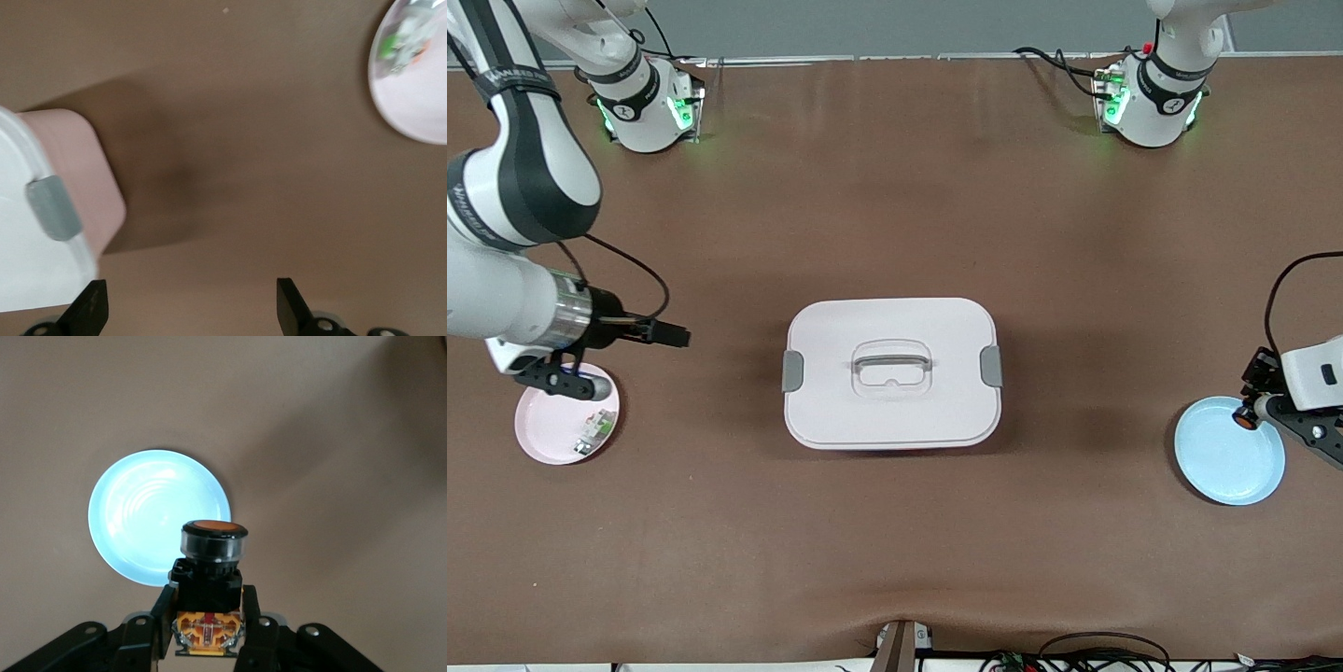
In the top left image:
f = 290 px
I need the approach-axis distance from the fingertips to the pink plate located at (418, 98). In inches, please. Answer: Around 6.6 inches to go.
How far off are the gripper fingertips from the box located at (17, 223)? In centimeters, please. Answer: About 22.9 centimeters straight-line.
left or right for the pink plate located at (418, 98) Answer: Right for the pink plate located at (418, 98).
